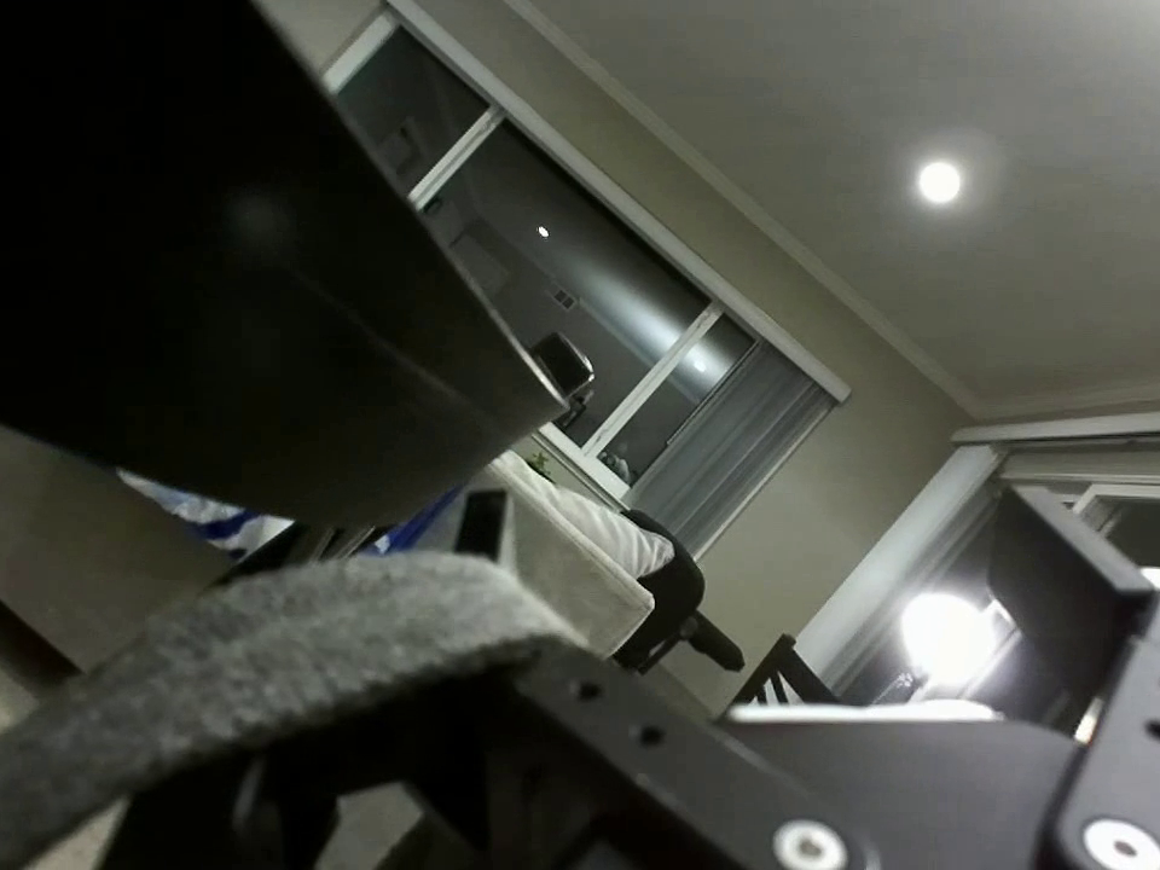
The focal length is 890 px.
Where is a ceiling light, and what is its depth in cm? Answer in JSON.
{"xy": [946, 630], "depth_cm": 152.4}
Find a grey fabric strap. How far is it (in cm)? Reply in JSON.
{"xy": [318, 638], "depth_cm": 10.1}
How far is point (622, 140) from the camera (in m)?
4.56
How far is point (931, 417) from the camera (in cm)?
447.3
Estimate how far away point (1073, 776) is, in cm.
7.9
